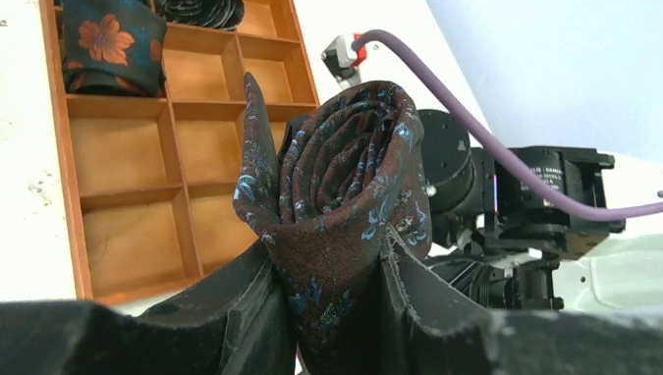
### Depth to point 533,10, please. Report lengths in inches. Return JSON.
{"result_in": 27.6}

### Estimate how far from the lens point 26,270 is. Report lengths in inches. Return JSON.
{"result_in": 13.7}

### the camera and point 270,219 more than 6 in apart? Return JSON.
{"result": false}

